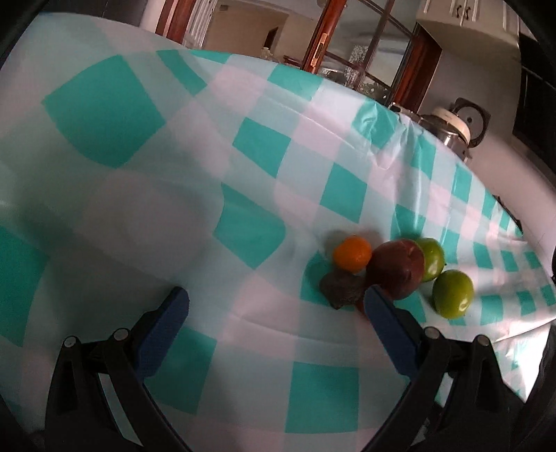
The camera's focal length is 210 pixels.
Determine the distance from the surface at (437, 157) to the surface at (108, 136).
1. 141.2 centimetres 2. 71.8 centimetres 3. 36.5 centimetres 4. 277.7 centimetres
3
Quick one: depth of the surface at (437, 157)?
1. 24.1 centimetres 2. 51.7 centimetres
1
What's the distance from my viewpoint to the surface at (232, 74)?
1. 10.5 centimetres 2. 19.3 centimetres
2
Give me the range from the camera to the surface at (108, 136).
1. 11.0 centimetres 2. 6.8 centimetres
2
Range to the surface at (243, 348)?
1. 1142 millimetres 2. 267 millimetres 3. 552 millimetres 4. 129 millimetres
4
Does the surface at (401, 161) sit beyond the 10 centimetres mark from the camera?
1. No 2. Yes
2
